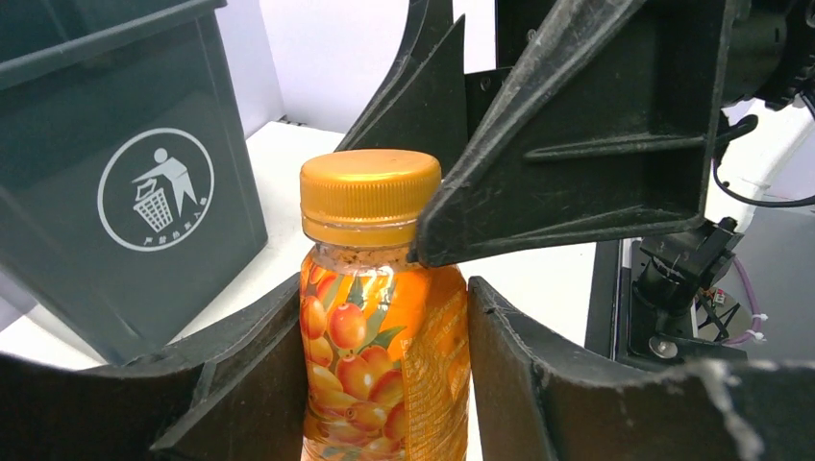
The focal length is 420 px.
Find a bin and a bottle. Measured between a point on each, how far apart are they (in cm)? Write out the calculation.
Bin: pixel (134, 230), depth ≈ 40.9 cm
Bottle: pixel (382, 306), depth ≈ 10.2 cm
Difference in the image plane ≈ 26.5 cm
Depth difference = 40.9 - 10.2 = 30.7 cm
Total distance = √(difference in the image plane² + depth difference²) = √(26.5² + 30.7²) = 40.6 cm
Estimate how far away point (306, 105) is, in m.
0.93
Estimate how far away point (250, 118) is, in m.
0.87
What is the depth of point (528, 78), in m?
0.10
